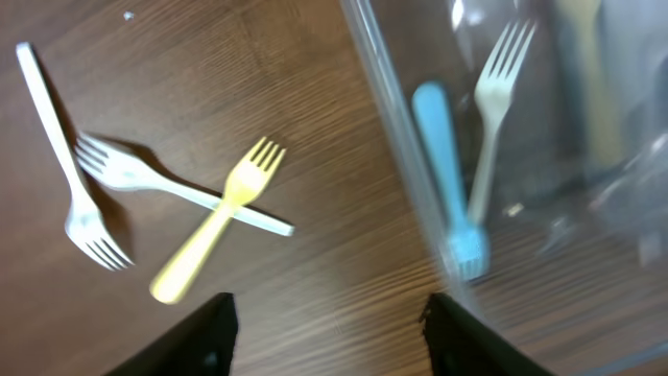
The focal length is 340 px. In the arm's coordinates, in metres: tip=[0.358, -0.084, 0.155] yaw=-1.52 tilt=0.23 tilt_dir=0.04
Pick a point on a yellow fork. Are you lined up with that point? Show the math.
Yellow fork: at (248, 178)
Spot straight below the gripper: (332, 185)
Gap right in the image ≈ -0.062 m
Gap up in the image ≈ 0.005 m
Image right, in the arm's axes = (cos(yaw), sin(yaw)) = (cos(-1.52), sin(-1.52)) = (0.051, -0.999)
Image up, in the arm's axes = (-sin(yaw), cos(yaw)) = (0.999, 0.051)
Move = gap right × image right + gap up × image up = -0.062 × (0.051, -0.999) + 0.005 × (0.999, 0.051) = (0.002, 0.062) m
Target = tip + move = (0.358, -0.084) + (0.002, 0.062) = (0.360, -0.022) m
Length of the move = √(0.002² + 0.062²) = 0.062 m
Lined up (within 0.02 m)? 0.062 ≥ 0.02, so no
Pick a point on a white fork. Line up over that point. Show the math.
White fork: at (495, 87)
Spot straight below the gripper: (332, 185)
Gap right in the image ≈ 0.116 m
Gap up in the image ≈ 0.072 m
Image right, in the arm's axes = (cos(yaw), sin(yaw)) = (cos(-1.52), sin(-1.52)) = (0.051, -0.999)
Image up, in the arm's axes = (-sin(yaw), cos(yaw)) = (0.999, 0.051)
Move = gap right × image right + gap up × image up = 0.116 × (0.051, -0.999) + 0.072 × (0.999, 0.051) = (0.078, -0.112) m
Target = tip + move = (0.358, -0.084) + (0.078, -0.112) = (0.436, -0.196) m
Length of the move = √(0.078² + (-0.112)²) = 0.136 m
Lined up before the move (within 0.02 m)? 0.136 ≥ 0.02, so no
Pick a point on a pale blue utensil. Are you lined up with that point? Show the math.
Pale blue utensil: at (467, 236)
Spot straight below the gripper: (332, 185)
Gap right in the image ≈ 0.108 m
Gap up in the image ≈ -0.043 m
Image right, in the arm's axes = (cos(yaw), sin(yaw)) = (cos(-1.52), sin(-1.52)) = (0.051, -0.999)
Image up, in the arm's axes = (-sin(yaw), cos(yaw)) = (0.999, 0.051)
Move = gap right × image right + gap up × image up = 0.108 × (0.051, -0.999) + (-0.043) × (0.999, 0.051) = (-0.037, -0.110) m
Target = tip + move = (0.358, -0.084) + (-0.037, -0.110) = (0.321, -0.194) m
Length of the move = √((-0.037)² + (-0.110)²) = 0.116 m
Lined up (within 0.02 m)? 0.116 ≥ 0.02, so no
